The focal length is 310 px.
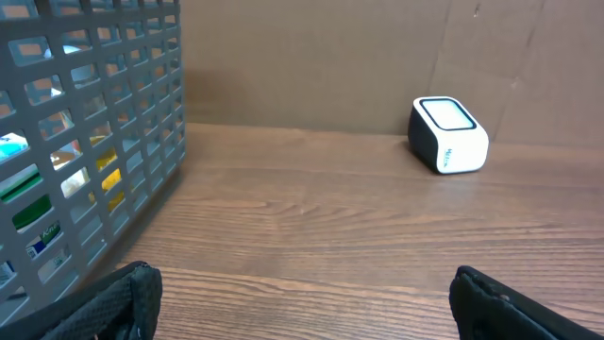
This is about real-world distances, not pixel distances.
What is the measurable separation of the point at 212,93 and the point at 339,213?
15.28 inches

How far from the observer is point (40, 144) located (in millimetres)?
182

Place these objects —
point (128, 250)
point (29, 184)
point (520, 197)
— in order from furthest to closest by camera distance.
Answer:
point (520, 197) → point (128, 250) → point (29, 184)

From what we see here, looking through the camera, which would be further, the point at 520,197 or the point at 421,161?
the point at 421,161

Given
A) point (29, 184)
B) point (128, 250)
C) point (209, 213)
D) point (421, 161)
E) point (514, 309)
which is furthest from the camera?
point (421, 161)

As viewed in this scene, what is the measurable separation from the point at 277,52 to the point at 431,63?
278 millimetres

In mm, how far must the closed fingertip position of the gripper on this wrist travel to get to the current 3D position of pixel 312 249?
247

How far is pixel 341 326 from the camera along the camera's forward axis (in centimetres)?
26.0

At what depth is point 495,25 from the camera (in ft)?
1.65

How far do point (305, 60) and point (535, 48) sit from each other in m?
0.39

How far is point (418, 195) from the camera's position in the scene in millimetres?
431

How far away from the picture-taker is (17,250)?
17.7 cm

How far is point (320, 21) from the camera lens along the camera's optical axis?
1.742 feet

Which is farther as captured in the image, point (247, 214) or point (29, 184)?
point (247, 214)

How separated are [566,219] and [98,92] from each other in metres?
0.53

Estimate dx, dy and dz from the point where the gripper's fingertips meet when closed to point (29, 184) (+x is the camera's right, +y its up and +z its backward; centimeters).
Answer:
(-17.0, 2.5, -9.5)

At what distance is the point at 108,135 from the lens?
249mm

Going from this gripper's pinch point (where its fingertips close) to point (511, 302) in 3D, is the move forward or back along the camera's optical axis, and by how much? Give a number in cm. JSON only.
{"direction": "back", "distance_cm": 2.5}

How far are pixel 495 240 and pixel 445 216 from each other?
0.06 metres

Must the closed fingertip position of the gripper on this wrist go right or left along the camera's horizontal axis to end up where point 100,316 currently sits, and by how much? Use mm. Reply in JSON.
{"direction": "left", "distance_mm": 47}

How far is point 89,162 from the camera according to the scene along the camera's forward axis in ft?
0.74

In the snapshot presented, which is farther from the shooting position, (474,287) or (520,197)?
(520,197)

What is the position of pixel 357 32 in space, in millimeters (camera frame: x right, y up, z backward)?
(94, 241, -533)

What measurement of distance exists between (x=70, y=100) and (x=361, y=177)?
0.37 metres

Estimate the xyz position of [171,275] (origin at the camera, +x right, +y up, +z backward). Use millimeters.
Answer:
(-130, -103, -301)

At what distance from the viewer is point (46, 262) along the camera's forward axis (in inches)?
7.86

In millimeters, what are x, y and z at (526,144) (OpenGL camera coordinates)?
(433, 52, -590)
